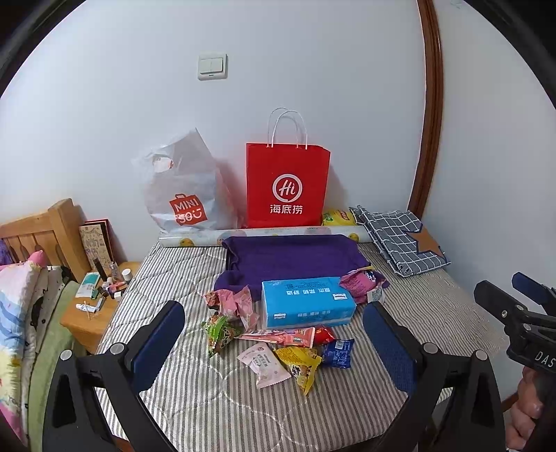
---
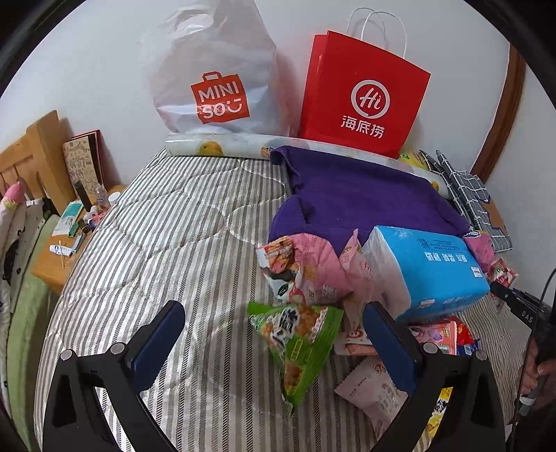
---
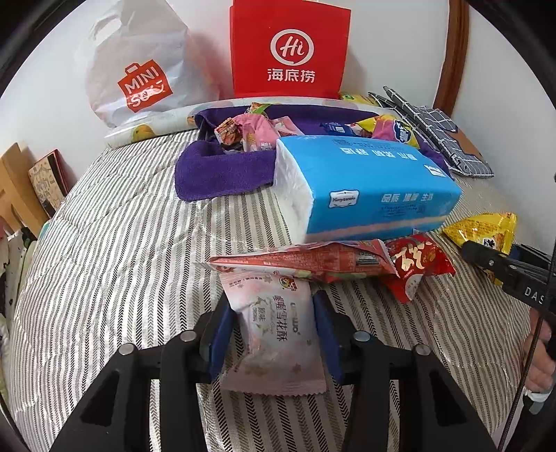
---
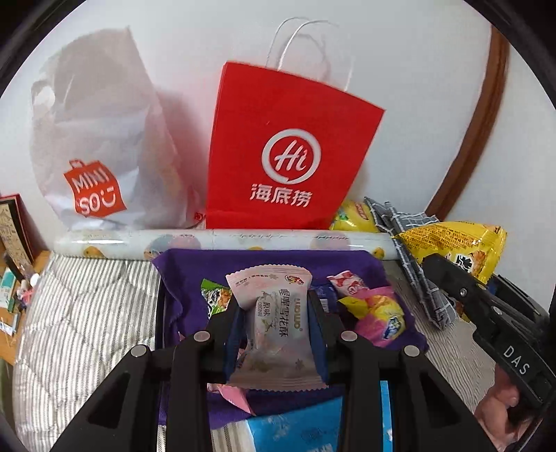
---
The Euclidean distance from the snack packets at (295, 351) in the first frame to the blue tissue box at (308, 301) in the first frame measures 92 millimeters.
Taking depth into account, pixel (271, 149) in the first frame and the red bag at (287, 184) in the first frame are 112 millimeters apart.
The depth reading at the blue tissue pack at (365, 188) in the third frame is 114 millimeters.
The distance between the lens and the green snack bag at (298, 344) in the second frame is 110 millimeters.
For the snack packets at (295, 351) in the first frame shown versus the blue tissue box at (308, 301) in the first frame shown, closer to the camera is the snack packets.
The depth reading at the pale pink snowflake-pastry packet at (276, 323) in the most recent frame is 96 millimeters.
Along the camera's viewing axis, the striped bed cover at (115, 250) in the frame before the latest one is 149 millimeters out.
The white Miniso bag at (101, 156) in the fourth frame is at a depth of 173 millimeters.
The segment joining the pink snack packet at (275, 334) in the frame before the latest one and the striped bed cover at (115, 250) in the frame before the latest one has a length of 154 millimeters.
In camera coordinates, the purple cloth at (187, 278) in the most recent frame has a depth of 263 millimeters.
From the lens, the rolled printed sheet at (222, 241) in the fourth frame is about 287 millimeters away.
